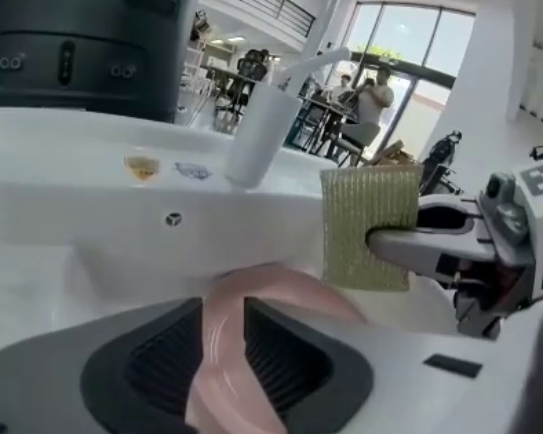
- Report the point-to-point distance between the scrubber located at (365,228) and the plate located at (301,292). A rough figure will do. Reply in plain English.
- Estimated: 8 inches.
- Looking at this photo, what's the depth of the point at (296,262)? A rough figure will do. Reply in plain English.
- Maybe 14 inches.
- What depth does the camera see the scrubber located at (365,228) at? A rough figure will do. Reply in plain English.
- Its depth is about 7 inches.
